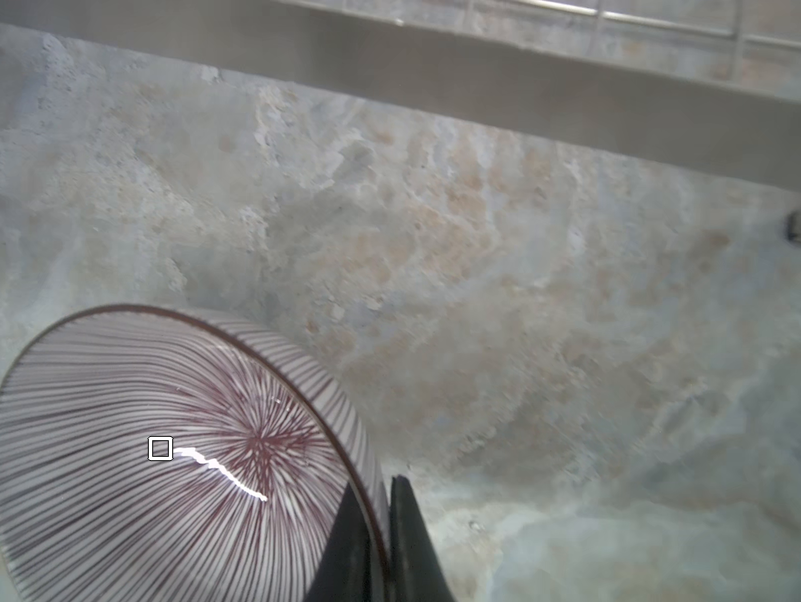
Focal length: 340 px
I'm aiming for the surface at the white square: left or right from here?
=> left
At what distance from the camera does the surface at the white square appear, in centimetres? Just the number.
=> 12.0
